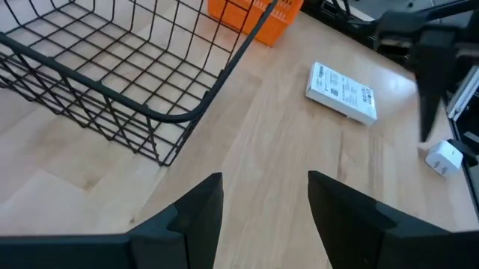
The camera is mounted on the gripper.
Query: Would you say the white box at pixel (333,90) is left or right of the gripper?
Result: right
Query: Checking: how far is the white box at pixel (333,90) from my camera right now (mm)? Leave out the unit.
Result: 381
